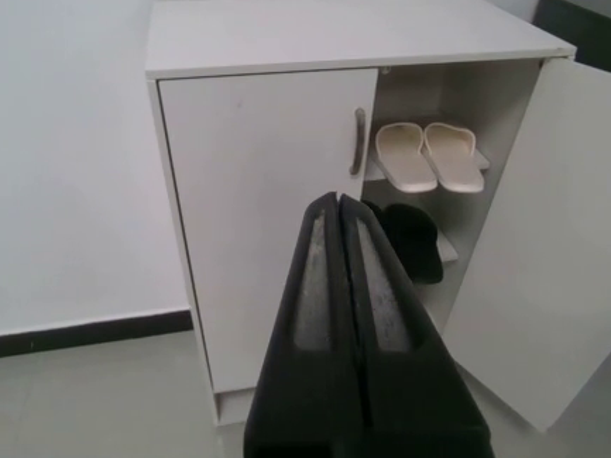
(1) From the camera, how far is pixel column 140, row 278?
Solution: 967 mm
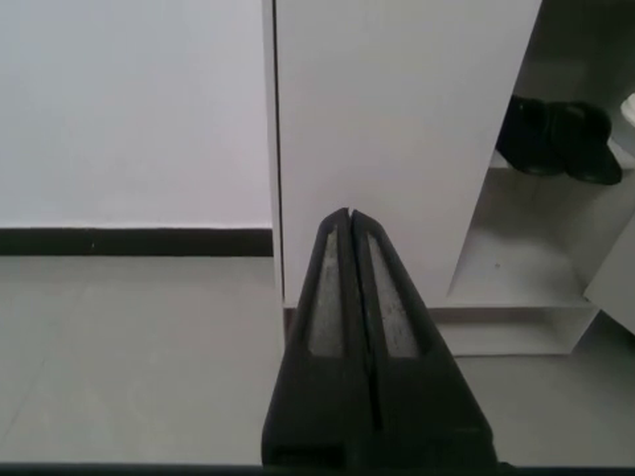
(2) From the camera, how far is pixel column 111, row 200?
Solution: 799 mm
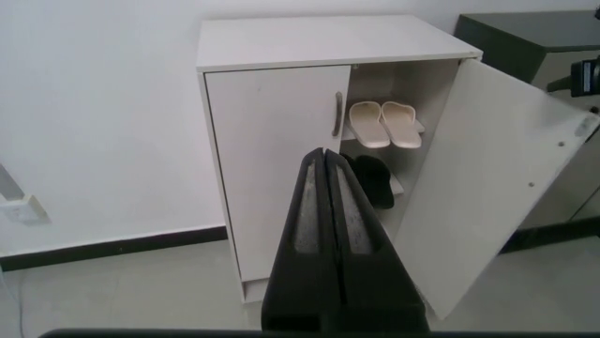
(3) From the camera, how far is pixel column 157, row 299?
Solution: 939 mm
